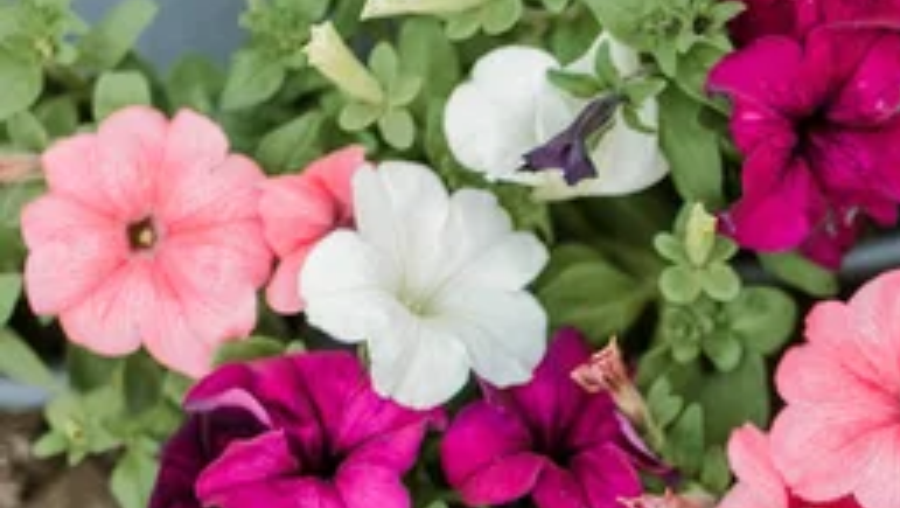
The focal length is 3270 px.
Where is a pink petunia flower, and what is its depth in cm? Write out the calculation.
Location: (148, 239)
Endpoints: (113, 113), (187, 373)
Apparent span = sqrt((187 - 113)^2 + (373 - 113)^2) = 270 px
Real span ≈ 7.9 cm
Depth = focal length * real span / apparent span = 3270 * 7.9 / 270 = 95.7 cm
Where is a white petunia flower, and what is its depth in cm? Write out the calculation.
Location: (428, 285)
Endpoints: (351, 190), (530, 373)
Apparent span = sqrt((530 - 351)^2 + (373 - 190)^2) = 256 px
Real span ≈ 7.4 cm
Depth = focal length * real span / apparent span = 3270 * 7.4 / 256 = 94.5 cm
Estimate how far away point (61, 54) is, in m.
1.001
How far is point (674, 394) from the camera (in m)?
1.007
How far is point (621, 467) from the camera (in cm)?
94.5
